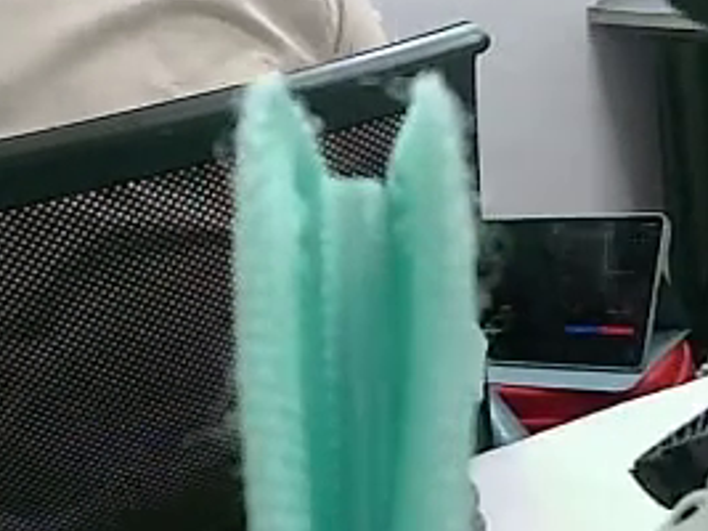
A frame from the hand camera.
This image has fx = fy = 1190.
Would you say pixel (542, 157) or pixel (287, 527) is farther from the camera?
My answer is pixel (542, 157).
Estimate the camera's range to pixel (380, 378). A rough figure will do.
Around 99 millimetres.
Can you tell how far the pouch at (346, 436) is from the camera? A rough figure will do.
Close to 98 millimetres.
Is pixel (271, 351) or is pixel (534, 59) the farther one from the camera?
I think pixel (534, 59).
